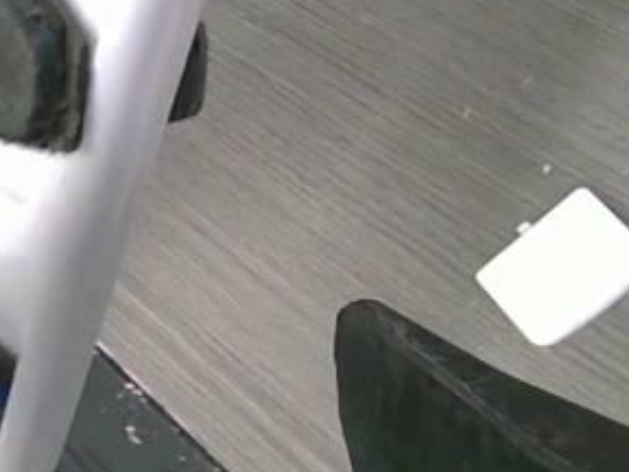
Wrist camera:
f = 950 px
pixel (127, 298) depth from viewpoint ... 0.43 meters.
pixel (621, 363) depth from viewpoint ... 0.35 meters.
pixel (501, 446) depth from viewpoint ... 0.10 meters.
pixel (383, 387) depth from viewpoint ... 0.13 meters.
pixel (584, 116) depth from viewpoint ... 0.36 meters.
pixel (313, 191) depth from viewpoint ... 0.39 meters.
